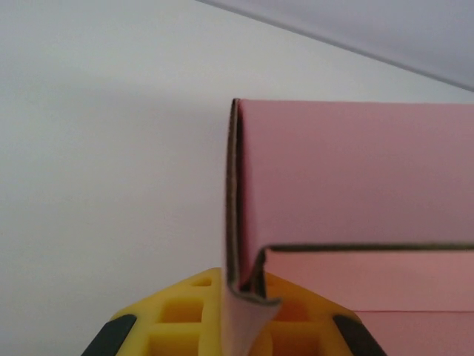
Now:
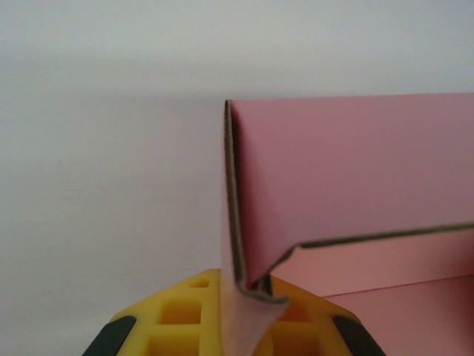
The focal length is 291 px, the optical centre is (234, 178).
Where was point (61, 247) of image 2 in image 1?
[68, 266]
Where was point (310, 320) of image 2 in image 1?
on the gripper
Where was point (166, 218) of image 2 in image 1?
[153, 261]
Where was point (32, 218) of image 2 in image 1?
[53, 238]
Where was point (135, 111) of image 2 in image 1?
[152, 171]
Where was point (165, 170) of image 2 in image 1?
[162, 223]
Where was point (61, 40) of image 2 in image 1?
[112, 107]
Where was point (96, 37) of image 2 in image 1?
[138, 109]
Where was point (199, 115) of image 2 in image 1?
[200, 184]
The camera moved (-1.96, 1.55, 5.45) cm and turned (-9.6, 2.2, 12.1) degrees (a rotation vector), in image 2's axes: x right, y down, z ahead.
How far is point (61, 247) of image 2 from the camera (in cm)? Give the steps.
Match in image 1: (68, 266)
Lens distortion: small
With the camera's turn undone = (68, 266) rotated by (9.6, -2.2, -12.1) degrees = (78, 249)
Disparity in x = 78 − 61 = 17 px
Pixels from centre = 78 − 234 = -156 px
Depth = (focal length × move right − pixels from centre × move ahead) ÷ disparity = (291 × (-1.96) − (-156) × 5.45) ÷ 17 = (-570.36 − (-850.2)) ÷ 17 = 279.84 ÷ 17 = 16.5 cm
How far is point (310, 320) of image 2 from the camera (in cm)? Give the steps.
Match in image 1: it moves with the camera, so can't triangulate
Depth ≈ 6.3 cm
